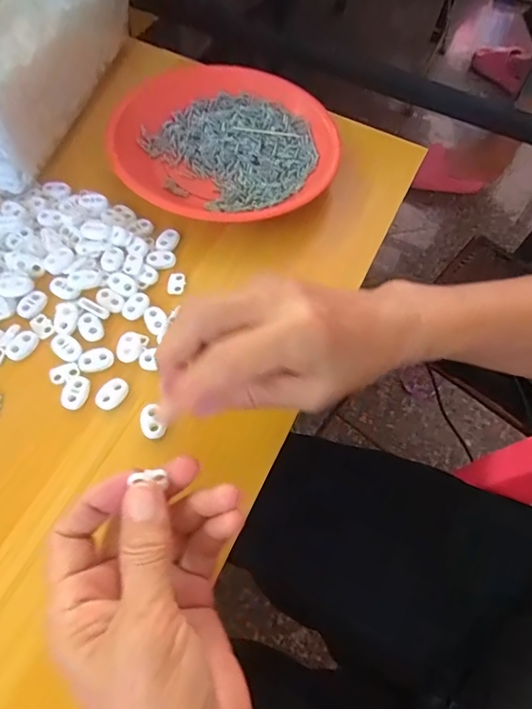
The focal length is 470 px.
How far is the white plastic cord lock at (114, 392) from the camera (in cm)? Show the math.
Edge pixels: (125, 381), (98, 408)
True size ≈ 2.5 cm
Apparent size = √((125 - 98)² + (408 - 381)²) = 38 px
Depth = focal length × true size / apparent size = 470 × 2.5 / 38 = 30.9 cm
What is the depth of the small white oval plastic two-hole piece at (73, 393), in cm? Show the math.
Edge pixels: (75, 375), (75, 410)
True size ≈ 2.3 cm
Apparent size = 410 - 375 = 35 px
Depth = focal length × true size / apparent size = 470 × 2.3 / 35 = 30.9 cm
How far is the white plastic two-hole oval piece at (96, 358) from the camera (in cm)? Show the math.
Edge pixels: (77, 364), (114, 356)
True size ≈ 2.5 cm
Apparent size = √((114 - 77)² + (364 - 356)²) = 38 px
Depth = focal length × true size / apparent size = 470 × 2.5 / 38 = 30.9 cm
